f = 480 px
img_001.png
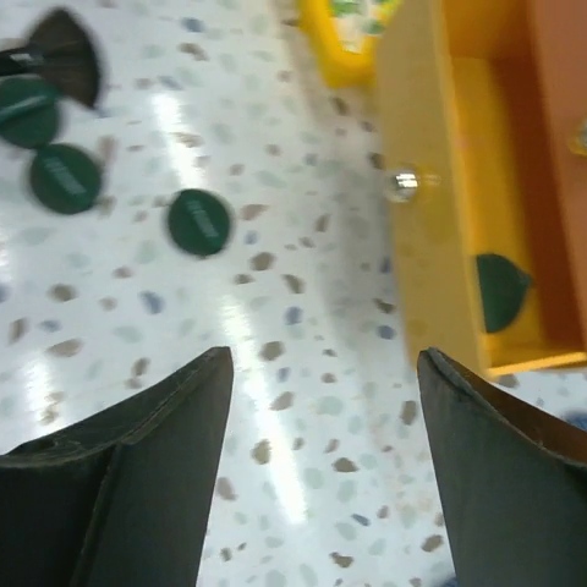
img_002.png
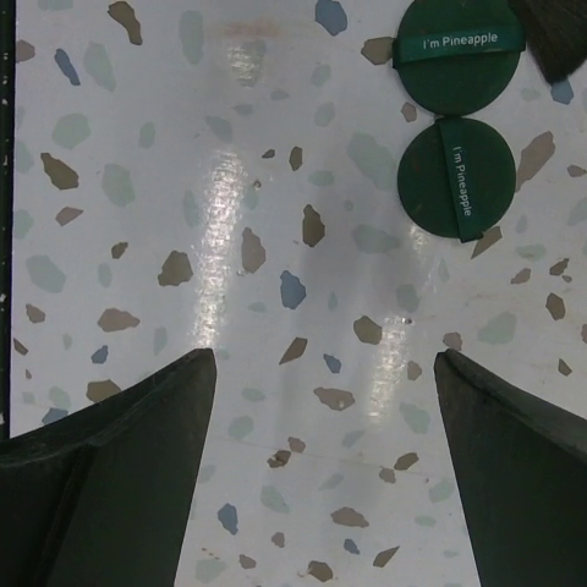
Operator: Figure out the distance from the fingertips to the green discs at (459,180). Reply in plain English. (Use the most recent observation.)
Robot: Distance from the claw tips to the green discs at (459,180) is estimated at 0.108m.
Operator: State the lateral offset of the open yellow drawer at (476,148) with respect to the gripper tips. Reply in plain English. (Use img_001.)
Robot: The left-right offset of the open yellow drawer at (476,148) with respect to the end effector is 0.104m to the right.
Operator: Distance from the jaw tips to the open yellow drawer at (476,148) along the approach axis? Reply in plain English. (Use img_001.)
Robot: Depth-wise, along the approach, the open yellow drawer at (476,148) lies in front of the fingers by 0.212m.
